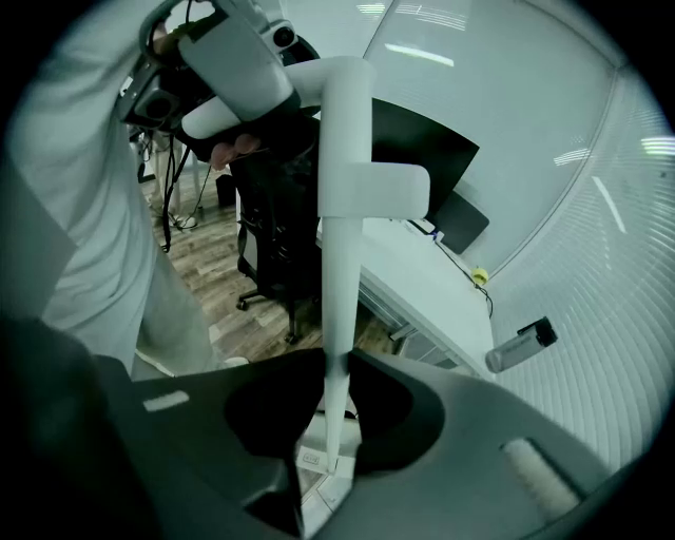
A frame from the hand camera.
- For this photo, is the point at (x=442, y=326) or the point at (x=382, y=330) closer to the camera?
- The point at (x=442, y=326)
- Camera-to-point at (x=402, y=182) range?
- About 0.061 m
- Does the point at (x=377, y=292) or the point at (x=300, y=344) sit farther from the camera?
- The point at (x=300, y=344)
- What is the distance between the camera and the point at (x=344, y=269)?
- About 0.086 m
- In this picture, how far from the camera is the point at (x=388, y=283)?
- About 0.379 m
